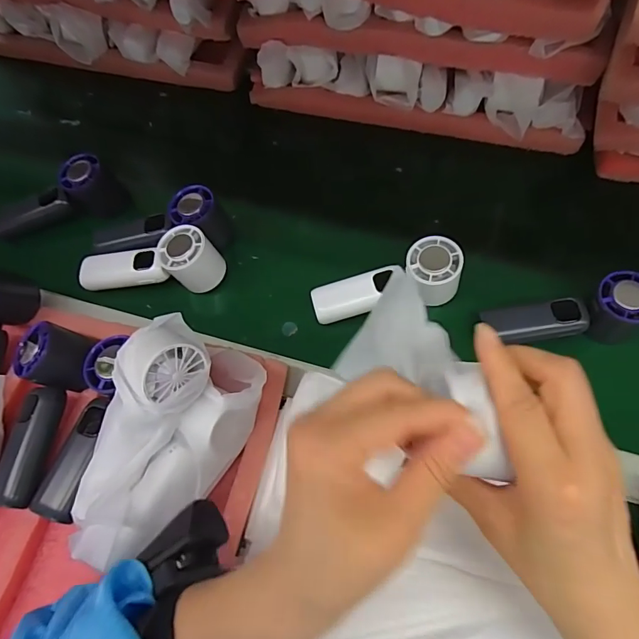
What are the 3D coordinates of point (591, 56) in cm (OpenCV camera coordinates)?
(29.2, -28.2, 46.0)

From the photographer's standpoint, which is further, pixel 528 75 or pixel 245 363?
pixel 528 75

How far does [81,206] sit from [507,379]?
0.525m

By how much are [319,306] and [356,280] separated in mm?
47

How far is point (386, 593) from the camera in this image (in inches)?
12.49

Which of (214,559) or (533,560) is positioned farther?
(214,559)

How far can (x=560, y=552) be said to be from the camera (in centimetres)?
19.7

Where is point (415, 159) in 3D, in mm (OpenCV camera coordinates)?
(150, -251, 673)

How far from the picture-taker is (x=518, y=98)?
19.51 inches

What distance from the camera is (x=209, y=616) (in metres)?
0.255

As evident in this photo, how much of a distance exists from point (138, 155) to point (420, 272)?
0.563 meters

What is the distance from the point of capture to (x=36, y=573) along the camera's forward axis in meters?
0.360

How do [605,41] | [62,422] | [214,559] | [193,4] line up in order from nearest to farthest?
1. [214,559]
2. [62,422]
3. [605,41]
4. [193,4]

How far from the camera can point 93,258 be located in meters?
0.478

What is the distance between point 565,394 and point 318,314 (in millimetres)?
271

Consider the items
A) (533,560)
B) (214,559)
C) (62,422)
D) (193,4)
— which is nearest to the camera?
(533,560)

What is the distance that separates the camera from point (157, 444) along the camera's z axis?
341mm

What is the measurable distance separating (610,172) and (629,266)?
37.9 centimetres

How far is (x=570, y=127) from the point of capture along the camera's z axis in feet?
1.659

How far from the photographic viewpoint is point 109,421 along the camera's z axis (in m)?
0.332

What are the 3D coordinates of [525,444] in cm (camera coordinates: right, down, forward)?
(9.7, 5.9, 20.1)

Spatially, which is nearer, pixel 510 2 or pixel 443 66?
pixel 510 2

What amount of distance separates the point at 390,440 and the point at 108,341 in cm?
30.3
